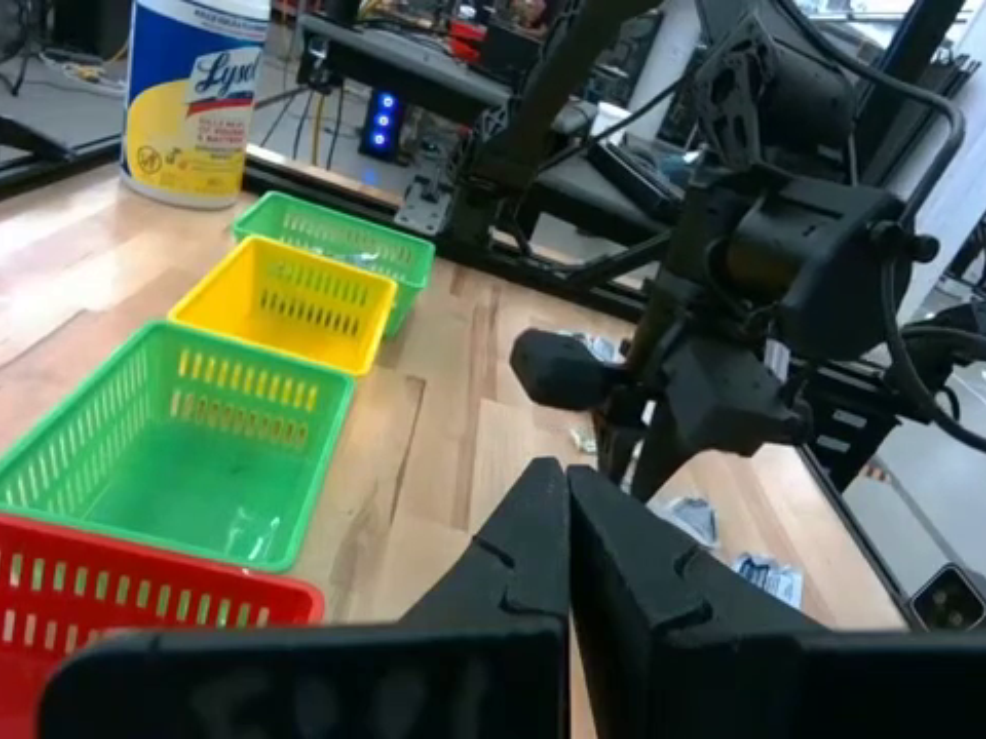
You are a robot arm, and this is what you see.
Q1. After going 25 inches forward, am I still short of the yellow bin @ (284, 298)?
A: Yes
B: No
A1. B

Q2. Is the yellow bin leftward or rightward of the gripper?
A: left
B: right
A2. A

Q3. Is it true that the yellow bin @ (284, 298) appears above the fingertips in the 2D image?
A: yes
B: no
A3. A

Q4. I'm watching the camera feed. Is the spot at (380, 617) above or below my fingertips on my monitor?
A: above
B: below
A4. B

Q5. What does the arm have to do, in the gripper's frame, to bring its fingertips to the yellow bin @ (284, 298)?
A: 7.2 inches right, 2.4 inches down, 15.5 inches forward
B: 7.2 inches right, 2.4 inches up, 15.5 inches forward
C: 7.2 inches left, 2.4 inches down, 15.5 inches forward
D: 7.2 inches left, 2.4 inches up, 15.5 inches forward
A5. C

